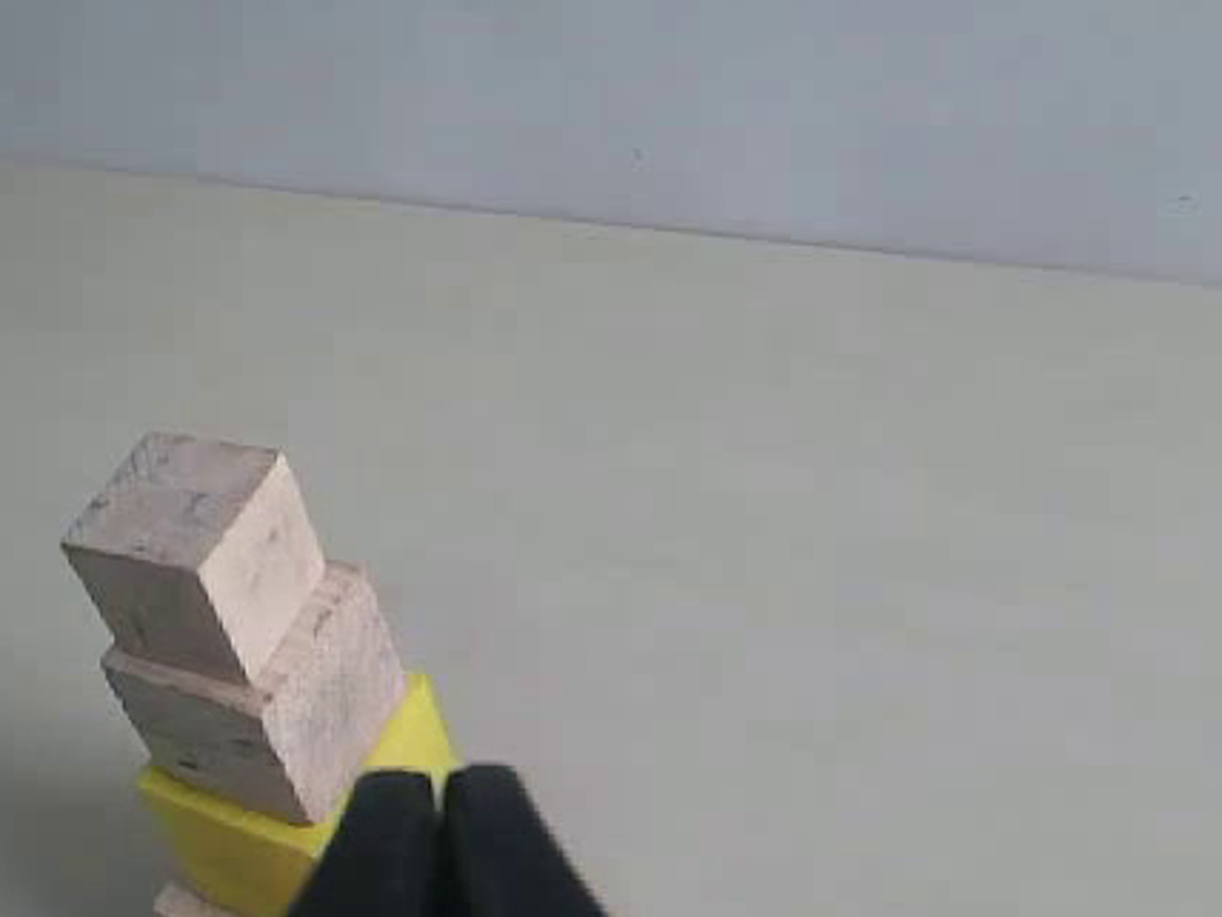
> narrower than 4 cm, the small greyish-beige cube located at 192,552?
no
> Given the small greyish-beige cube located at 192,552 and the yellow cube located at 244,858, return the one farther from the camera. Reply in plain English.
Of the small greyish-beige cube located at 192,552 and the yellow cube located at 244,858, the more remote from the camera is the yellow cube.
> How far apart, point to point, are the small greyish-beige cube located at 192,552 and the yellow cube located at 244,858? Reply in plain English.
Measured point to point, the small greyish-beige cube located at 192,552 and the yellow cube located at 244,858 are 0.109 m apart.
